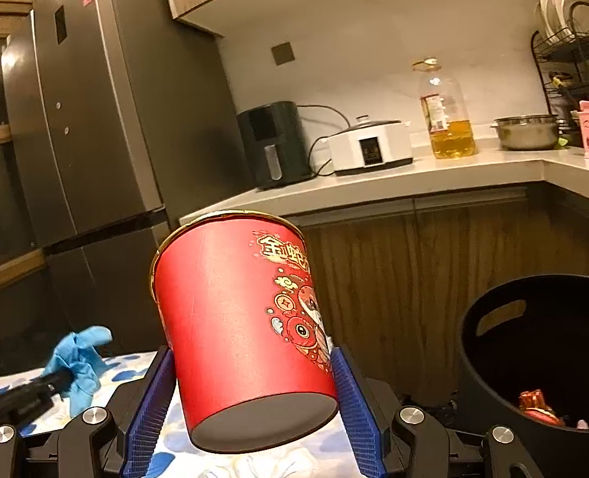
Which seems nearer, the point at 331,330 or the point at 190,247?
the point at 190,247

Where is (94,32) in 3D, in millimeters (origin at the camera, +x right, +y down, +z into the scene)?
(-545, -626, 683)

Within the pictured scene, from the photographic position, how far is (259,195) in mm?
1014

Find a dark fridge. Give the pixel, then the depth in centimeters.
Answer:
(106,117), 75.6 centimeters

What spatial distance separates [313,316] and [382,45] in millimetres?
1315

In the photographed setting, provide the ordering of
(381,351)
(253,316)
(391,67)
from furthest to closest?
(391,67)
(381,351)
(253,316)

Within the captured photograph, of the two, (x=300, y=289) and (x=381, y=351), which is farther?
(x=381, y=351)

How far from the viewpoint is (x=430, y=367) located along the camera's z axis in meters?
0.822

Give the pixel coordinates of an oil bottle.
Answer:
(447,112)

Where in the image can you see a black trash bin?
[566,355]

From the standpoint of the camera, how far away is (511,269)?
685 mm

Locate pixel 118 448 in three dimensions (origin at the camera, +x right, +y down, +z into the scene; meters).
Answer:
(-0.040, 0.049, 0.058)

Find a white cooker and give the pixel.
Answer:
(371, 147)

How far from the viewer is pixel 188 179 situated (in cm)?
99.0

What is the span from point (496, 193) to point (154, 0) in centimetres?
123.1

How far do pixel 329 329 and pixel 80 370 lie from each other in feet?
2.424

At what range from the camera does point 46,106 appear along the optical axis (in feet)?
2.681

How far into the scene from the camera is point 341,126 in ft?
4.051

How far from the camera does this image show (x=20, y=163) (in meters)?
0.955

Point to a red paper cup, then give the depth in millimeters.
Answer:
(246, 328), 101 millimeters

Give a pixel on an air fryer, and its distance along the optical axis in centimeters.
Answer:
(276, 144), 110.1 centimeters

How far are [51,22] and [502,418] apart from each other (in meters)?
1.397

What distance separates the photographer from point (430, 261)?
0.752 metres
